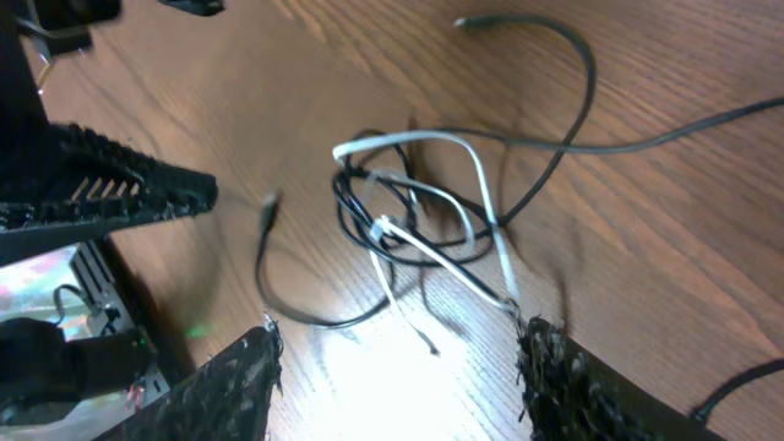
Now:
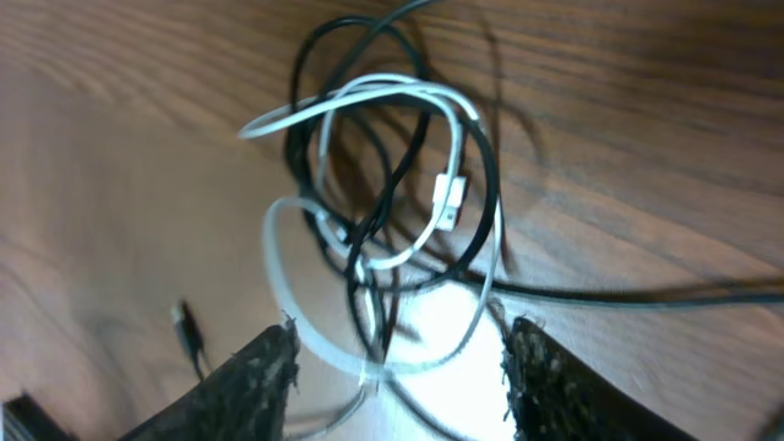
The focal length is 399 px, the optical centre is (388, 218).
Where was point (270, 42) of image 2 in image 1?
[479, 50]
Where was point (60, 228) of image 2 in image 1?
[220, 114]
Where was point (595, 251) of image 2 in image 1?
[656, 252]
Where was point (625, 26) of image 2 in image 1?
[724, 128]
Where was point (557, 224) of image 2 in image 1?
[637, 229]
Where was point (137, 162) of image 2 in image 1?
[324, 90]
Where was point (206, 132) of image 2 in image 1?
[397, 90]
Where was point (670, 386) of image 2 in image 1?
[674, 349]
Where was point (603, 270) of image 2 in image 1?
[657, 265]
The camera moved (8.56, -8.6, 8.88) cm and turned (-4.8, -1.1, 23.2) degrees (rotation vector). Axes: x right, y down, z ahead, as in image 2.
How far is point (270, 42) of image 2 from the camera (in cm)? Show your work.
Same point in image 1: (479, 50)
Lens distortion: small
With the camera's turn undone = (479, 50) rotated by (4.8, 1.1, -23.2) degrees = (407, -16)
Shift in x = 407 - 270 = 137 px
Pixels from centre = 407 - 388 = 19 px
Depth = (focal length * move right - pixels from centre * move ahead) / shift = (399 * 8.56 - 19 * 8.88) / 137 = (3415.44 - 168.72) / 137 = 3246.72 / 137 = 23.7 cm
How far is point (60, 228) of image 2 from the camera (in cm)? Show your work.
Same point in image 1: (220, 114)
Lens distortion: small
With the camera's turn undone = (220, 114) rotated by (4.8, 1.1, -23.2) degrees = (192, 154)
Shift in x = 192 - 60 = 132 px
Pixels from centre = 192 - 388 = -196 px
Depth = (focal length * move right - pixels from centre * move ahead) / shift = (399 * 8.56 - (-196) * 8.88) / 132 = (3415.44 - (-1740.48)) / 132 = 5155.92 / 132 = 39.1 cm
